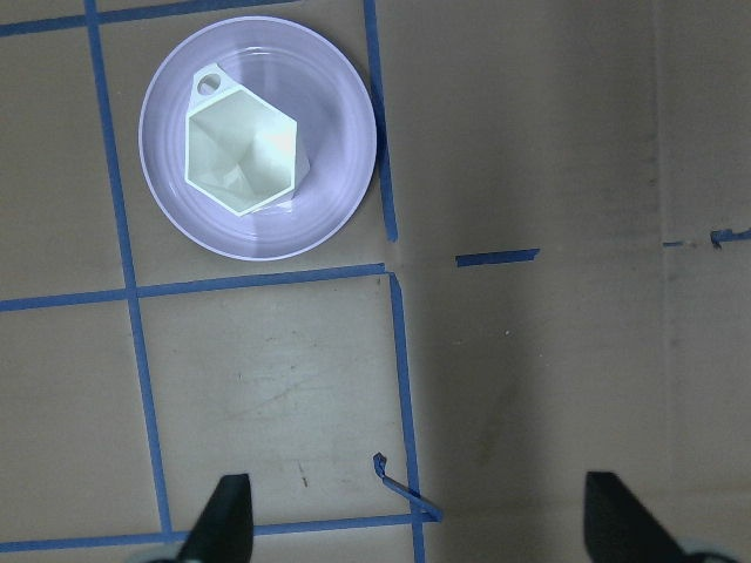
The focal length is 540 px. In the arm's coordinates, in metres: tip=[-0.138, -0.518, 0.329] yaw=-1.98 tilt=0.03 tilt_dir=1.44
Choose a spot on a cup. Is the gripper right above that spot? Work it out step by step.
Cup: at (241, 154)
Where the gripper would land: (404, 304)
Offset right in the picture ≈ -0.138 m
Offset up in the picture ≈ 0.133 m
Picture right, in the arm's axes = (cos(yaw), sin(yaw)) = (cos(-1.98), sin(-1.98)) = (-0.398, -0.917)
Picture up, in the arm's axes = (-sin(yaw), cos(yaw)) = (0.917, -0.398)
Move = offset right × picture right + offset up × picture up = -0.138 × (-0.398, -0.917) + 0.133 × (0.917, -0.398) = (0.177, 0.074) m
Goal = tip + move = (-0.138, -0.518) + (0.177, 0.074) = (0.039, -0.444) m
Distance to move = √(0.177² + 0.074²) = 0.192 m
Lined up (within 0.02 m)? 0.192 ≥ 0.02, so no
